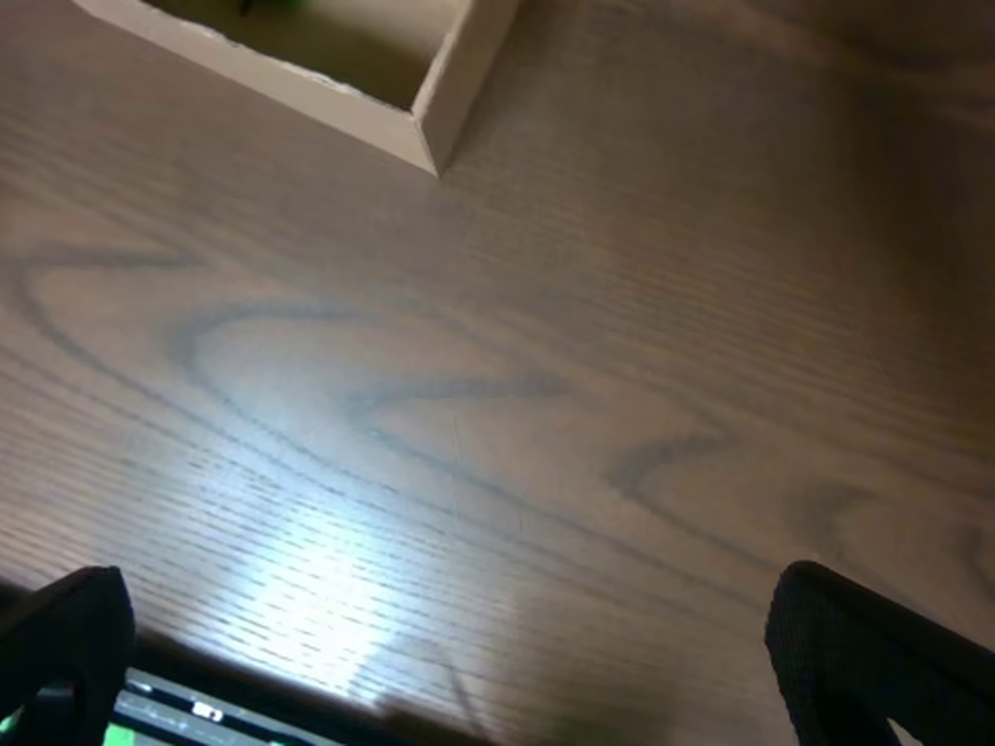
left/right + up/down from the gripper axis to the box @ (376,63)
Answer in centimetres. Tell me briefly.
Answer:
The gripper should go 3.6 centimetres left and 7.2 centimetres up.
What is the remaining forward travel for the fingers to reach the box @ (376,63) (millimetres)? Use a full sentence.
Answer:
The approach depth from the fingertips to the box @ (376,63) is about 285 millimetres.
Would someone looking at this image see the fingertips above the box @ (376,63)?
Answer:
No.
